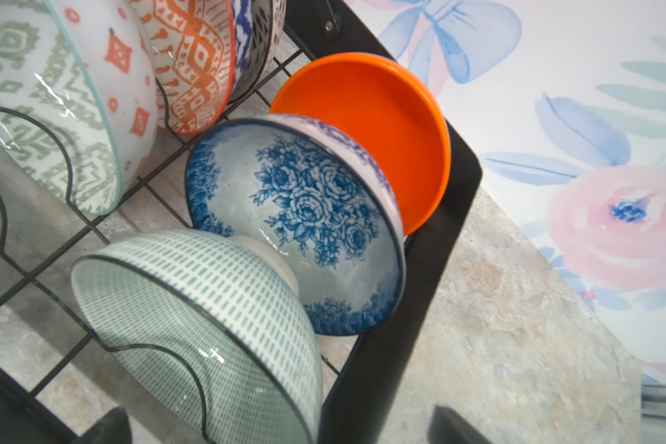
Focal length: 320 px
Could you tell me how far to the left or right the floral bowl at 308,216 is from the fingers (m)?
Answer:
right 0.013
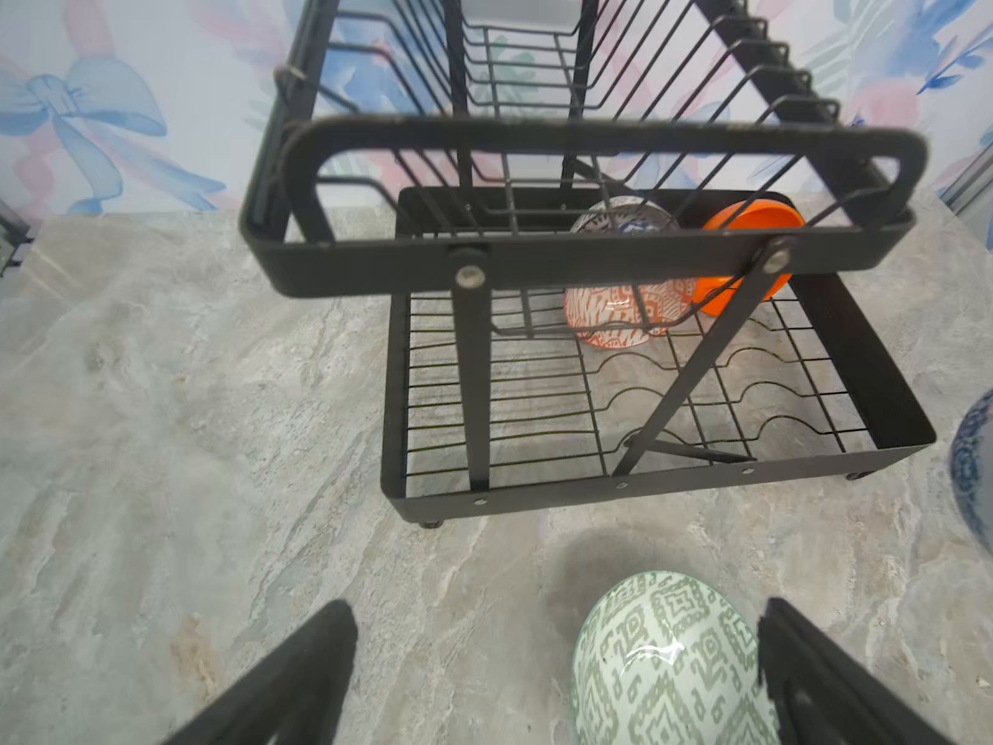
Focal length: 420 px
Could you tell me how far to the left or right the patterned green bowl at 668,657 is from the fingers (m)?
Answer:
right 0.074
